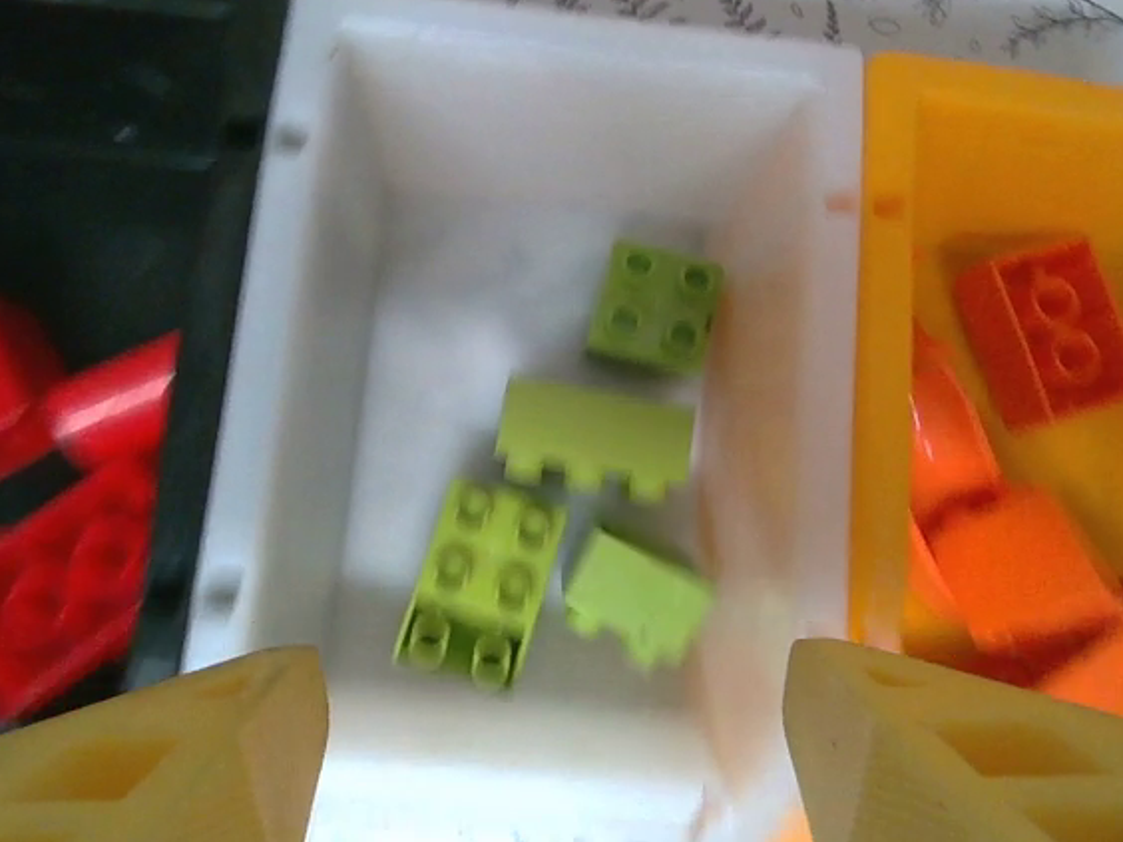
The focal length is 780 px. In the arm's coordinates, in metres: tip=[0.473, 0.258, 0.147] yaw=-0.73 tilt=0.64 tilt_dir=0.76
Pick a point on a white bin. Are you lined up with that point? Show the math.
White bin: at (562, 28)
Spot straight below the gripper: (531, 608)
Error right in the picture ≈ 0.007 m
Error up in the picture ≈ 0.120 m
Picture right, in the arm's axes = (cos(yaw), sin(yaw)) = (cos(-0.73), sin(-0.73)) = (0.745, -0.667)
Picture up, in the arm's axes = (-sin(yaw), cos(yaw)) = (0.667, 0.745)
Move = error right * picture right + error up * picture up = 0.007 * (0.745, -0.667) + 0.120 * (0.667, 0.745) = (0.085, 0.085) m
Goal = tip + move = (0.473, 0.258) + (0.085, 0.085) = (0.558, 0.343) m
Length of the move = sqrt(0.085^2 + 0.085^2) = 0.120 m
Lined up (within 0.02 m)? 0.120 >= 0.02, so no
